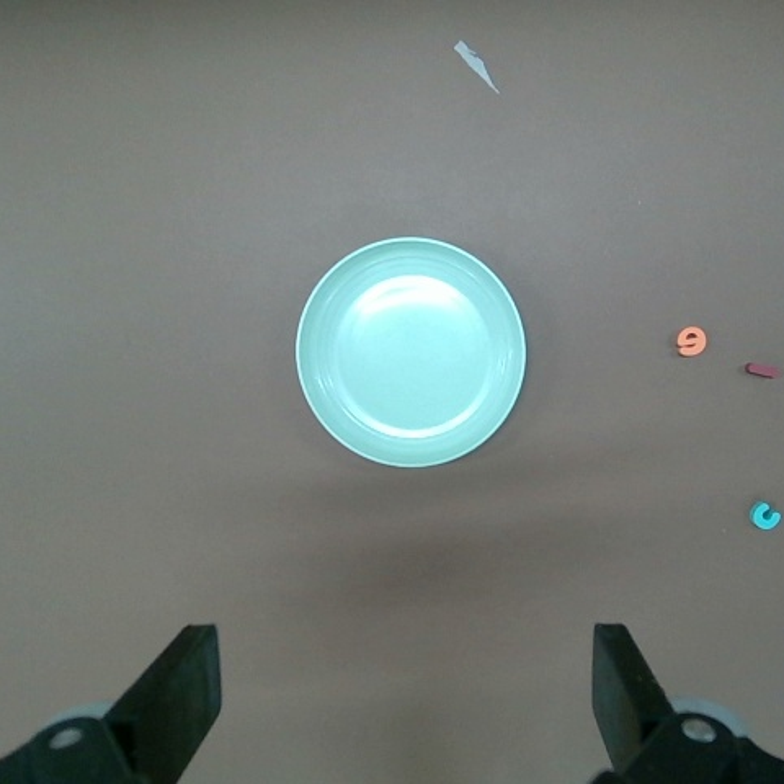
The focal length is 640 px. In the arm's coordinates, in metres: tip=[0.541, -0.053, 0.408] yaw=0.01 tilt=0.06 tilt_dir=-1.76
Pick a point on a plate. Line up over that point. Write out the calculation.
Plate: at (412, 342)
Spot straight below the gripper: (441, 403)
Offset right in the picture ≈ -0.025 m
Offset up in the picture ≈ 0.055 m
Picture right, in the arm's axes = (cos(yaw), sin(yaw)) = (cos(0.01), sin(0.01)) = (1.000, 0.010)
Picture up, in the arm's axes = (-sin(yaw), cos(yaw)) = (-0.010, 1.000)
Move = offset right × picture right + offset up × picture up = -0.025 × (1.000, 0.010) + 0.055 × (-0.010, 1.000) = (-0.026, 0.055) m
Target = tip + move = (0.541, -0.053) + (-0.026, 0.055) = (0.515, 0.002) m
Distance to move = √((-0.026)² + 0.055²) = 0.061 m
Already lined up (within 0.02 m)? 0.061 ≥ 0.02, so no
